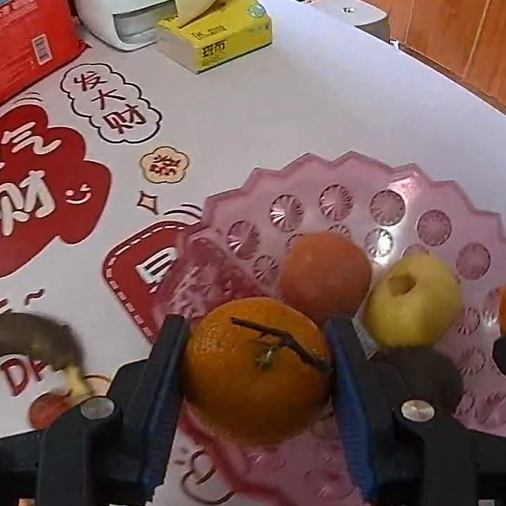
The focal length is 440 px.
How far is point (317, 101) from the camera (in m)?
0.51
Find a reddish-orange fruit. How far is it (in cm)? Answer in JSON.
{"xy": [324, 275], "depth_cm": 28.6}
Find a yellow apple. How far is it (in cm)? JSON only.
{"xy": [414, 301], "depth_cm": 26.7}
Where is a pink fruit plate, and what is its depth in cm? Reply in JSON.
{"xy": [395, 191], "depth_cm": 34.1}
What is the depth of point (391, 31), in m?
1.93
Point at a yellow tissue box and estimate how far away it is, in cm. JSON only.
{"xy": [218, 30], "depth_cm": 52.6}
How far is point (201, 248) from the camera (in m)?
0.30
